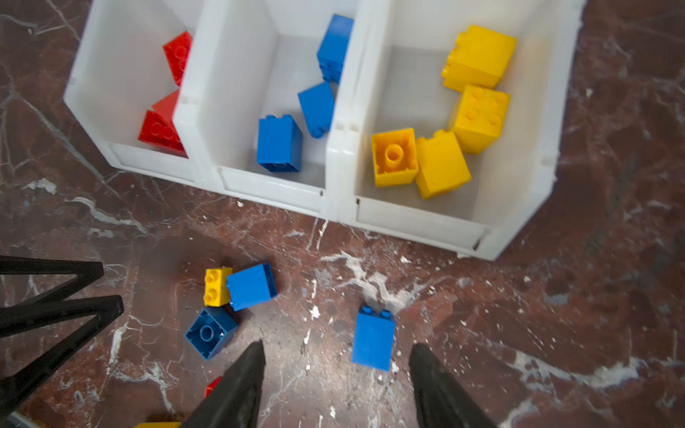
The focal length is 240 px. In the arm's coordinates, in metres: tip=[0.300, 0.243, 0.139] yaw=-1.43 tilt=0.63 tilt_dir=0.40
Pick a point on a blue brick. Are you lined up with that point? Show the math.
Blue brick: at (212, 329)
Where the gripper would land if lowered vertically: (362, 294)
Error right in the image ≈ -0.135 m
Error up in the image ≈ -0.030 m
Image right, in the arm's axes = (cos(yaw), sin(yaw)) = (cos(-1.43), sin(-1.43)) = (0.140, -0.990)
Image up, in the arm's axes = (-sin(yaw), cos(yaw)) = (0.990, 0.140)
Move = error right * image right + error up * image up = -0.135 * (0.140, -0.990) + (-0.030) * (0.990, 0.140) = (-0.049, 0.129) m
Goal = tip + move = (0.300, 0.243) + (-0.049, 0.129) = (0.251, 0.372) m
Length of the move = sqrt((-0.049)^2 + 0.129^2) = 0.138 m
Lined up (within 0.02 m)? 0.138 >= 0.02, so no
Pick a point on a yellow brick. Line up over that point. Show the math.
Yellow brick: at (443, 174)
Where the gripper would land if lowered vertically: (362, 294)
Error right in the image ≈ 0.066 m
Error up in the image ≈ 0.093 m
Image right, in the arm's axes = (cos(yaw), sin(yaw)) = (cos(-1.43), sin(-1.43)) = (0.140, -0.990)
Image up, in the arm's axes = (-sin(yaw), cos(yaw)) = (0.990, 0.140)
Move = error right * image right + error up * image up = 0.066 * (0.140, -0.990) + 0.093 * (0.990, 0.140) = (0.101, -0.052) m
Goal = tip + move = (0.300, 0.243) + (0.101, -0.052) = (0.401, 0.191) m
Length of the move = sqrt(0.101^2 + (-0.052)^2) = 0.114 m
Lined up already (within 0.02 m)? 0.114 >= 0.02, so no
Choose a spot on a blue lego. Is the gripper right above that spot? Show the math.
Blue lego: at (374, 333)
Where the gripper would land if lowered vertically: (362, 294)
Error right in the image ≈ 0.011 m
Error up in the image ≈ -0.026 m
Image right, in the arm's axes = (cos(yaw), sin(yaw)) = (cos(-1.43), sin(-1.43)) = (0.140, -0.990)
Image up, in the arm's axes = (-sin(yaw), cos(yaw)) = (0.990, 0.140)
Move = error right * image right + error up * image up = 0.011 * (0.140, -0.990) + (-0.026) * (0.990, 0.140) = (-0.024, -0.015) m
Goal = tip + move = (0.300, 0.243) + (-0.024, -0.015) = (0.276, 0.228) m
Length of the move = sqrt((-0.024)^2 + (-0.015)^2) = 0.028 m
Lined up (within 0.02 m)? 0.028 >= 0.02, so no
